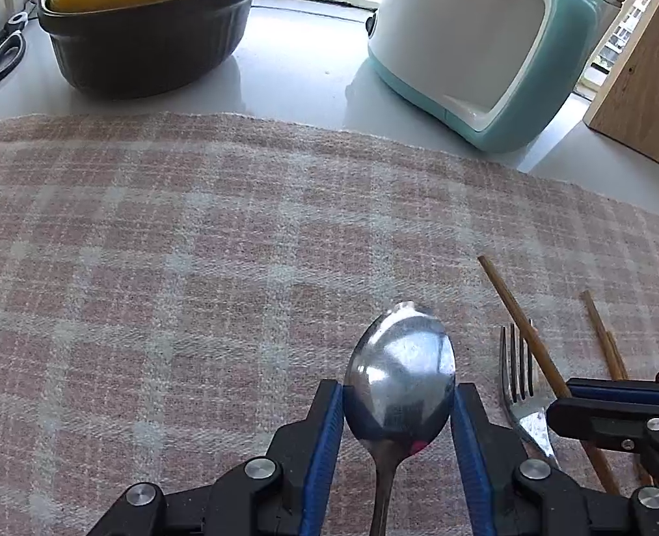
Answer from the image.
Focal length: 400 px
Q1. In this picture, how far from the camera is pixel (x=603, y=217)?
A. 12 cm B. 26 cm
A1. B. 26 cm

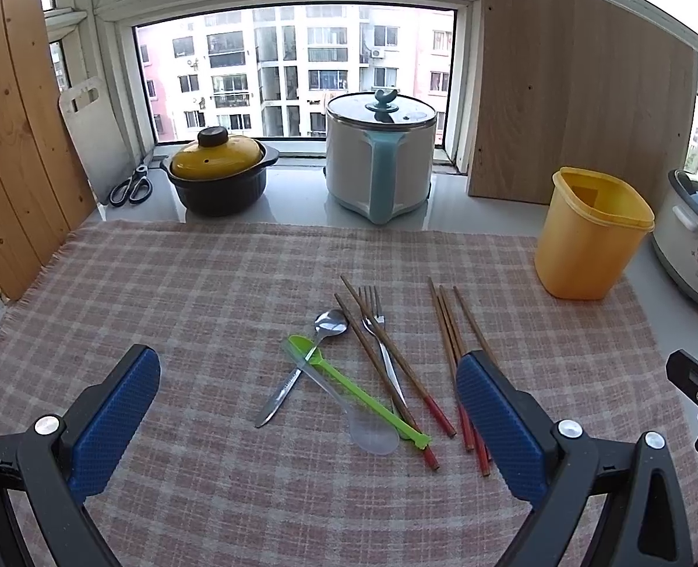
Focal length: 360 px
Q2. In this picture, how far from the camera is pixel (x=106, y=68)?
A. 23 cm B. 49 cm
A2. B. 49 cm

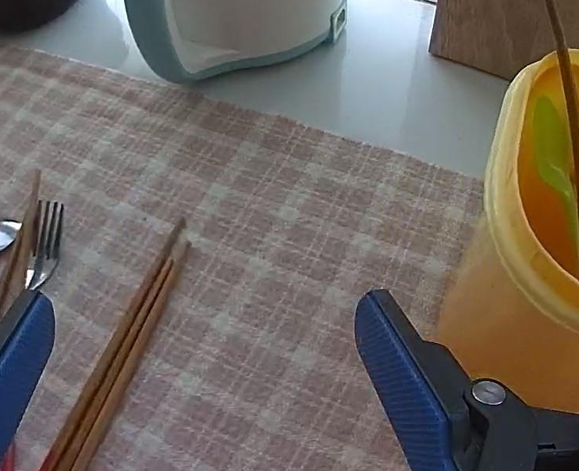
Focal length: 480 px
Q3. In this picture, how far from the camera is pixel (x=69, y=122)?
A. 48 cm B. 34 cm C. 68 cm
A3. B. 34 cm

